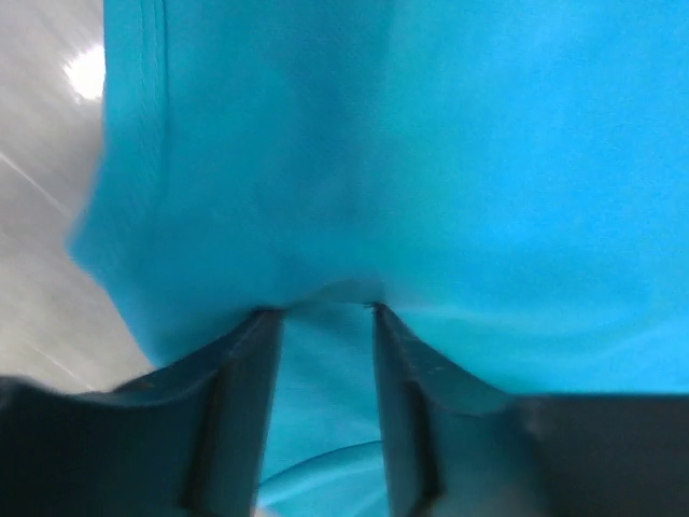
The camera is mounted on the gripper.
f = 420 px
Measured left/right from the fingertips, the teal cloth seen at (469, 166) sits 0.045 metres to the right.
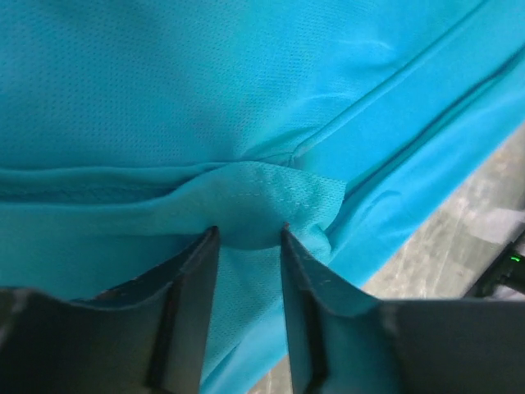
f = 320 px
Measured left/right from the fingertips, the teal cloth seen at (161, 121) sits 0.032 metres to the left.
